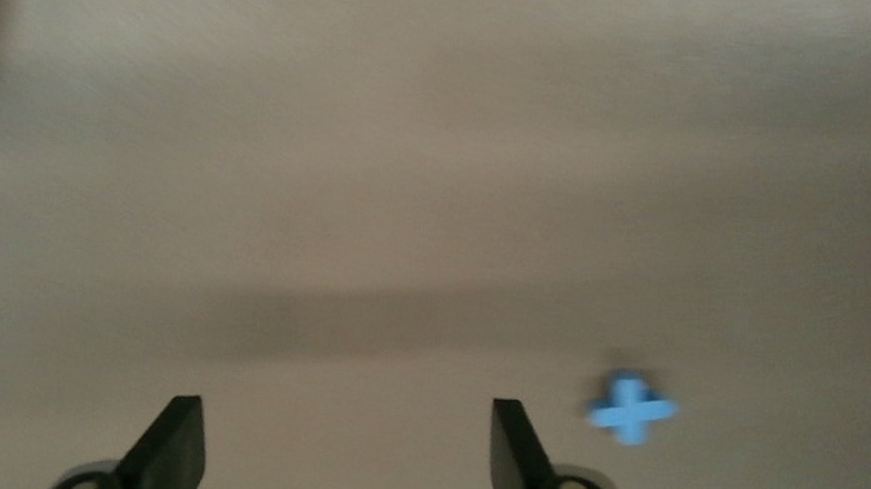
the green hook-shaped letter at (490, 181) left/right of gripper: not in view
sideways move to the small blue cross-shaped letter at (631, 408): right 107 millimetres
